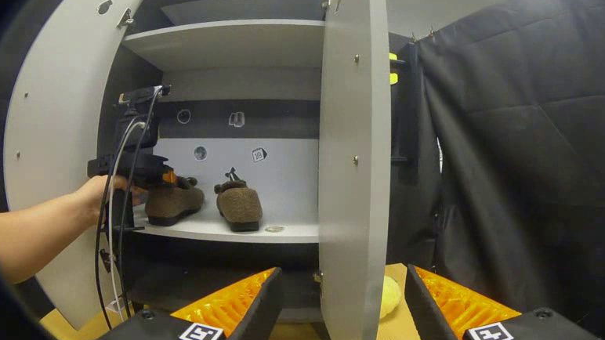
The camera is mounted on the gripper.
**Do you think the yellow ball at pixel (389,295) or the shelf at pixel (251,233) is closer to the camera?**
Closer: the shelf

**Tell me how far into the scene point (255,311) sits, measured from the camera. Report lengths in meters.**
I'd estimate 0.100 m.

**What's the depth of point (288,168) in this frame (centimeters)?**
Looks like 68.9 cm.

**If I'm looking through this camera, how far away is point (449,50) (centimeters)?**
I'd estimate 89.0 cm.

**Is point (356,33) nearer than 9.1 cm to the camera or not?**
No.

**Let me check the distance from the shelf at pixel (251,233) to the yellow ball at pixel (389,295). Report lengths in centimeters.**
I get 38.9 cm.

